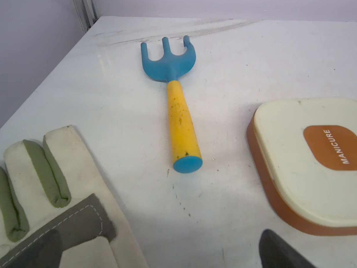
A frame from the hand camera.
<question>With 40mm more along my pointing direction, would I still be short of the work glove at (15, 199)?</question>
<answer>yes</answer>
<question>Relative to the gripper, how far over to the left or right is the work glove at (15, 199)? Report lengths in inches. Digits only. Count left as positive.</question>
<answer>4.7</answer>
